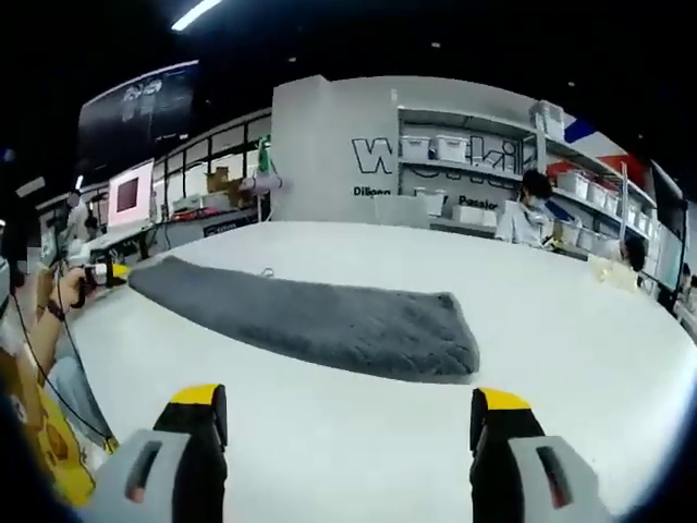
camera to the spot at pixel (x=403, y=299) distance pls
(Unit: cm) 33.4 cm.
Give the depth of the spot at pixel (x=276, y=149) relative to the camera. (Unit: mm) 2724 mm.
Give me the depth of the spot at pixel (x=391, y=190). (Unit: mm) 2711 mm.
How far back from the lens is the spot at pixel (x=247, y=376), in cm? 20.6 cm.
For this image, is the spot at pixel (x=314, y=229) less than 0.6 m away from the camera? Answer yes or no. No.
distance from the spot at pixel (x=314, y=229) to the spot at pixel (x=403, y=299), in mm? 803 mm.
